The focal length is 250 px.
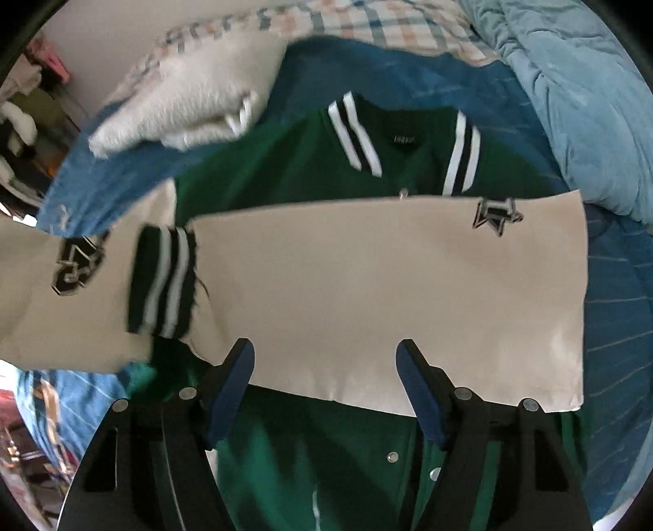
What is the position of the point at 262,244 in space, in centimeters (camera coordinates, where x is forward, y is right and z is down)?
(21.9, -5.6, -2.5)

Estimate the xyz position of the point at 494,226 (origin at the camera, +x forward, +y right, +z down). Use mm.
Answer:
(204, 166, -45)

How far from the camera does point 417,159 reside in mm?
244

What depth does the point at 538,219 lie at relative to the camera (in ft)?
0.656

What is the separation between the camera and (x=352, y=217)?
221 millimetres

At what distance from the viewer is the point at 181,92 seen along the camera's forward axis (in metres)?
0.228

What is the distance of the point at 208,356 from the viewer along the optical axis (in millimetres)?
197

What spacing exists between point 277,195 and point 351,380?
0.178m

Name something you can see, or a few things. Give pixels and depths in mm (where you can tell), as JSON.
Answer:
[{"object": "blue bed sheet", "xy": [367, 70]}, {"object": "light blue duvet", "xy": [571, 102]}, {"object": "folded white garment", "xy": [184, 106], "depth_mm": 240}, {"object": "green varsity jacket", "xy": [286, 172], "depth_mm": 237}]

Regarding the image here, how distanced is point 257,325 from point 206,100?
28.4 centimetres

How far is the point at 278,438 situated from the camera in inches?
6.95

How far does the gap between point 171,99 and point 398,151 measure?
30.0 cm

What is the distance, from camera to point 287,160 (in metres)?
0.239

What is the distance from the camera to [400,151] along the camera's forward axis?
24.7 cm

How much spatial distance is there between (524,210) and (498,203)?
0.039 meters
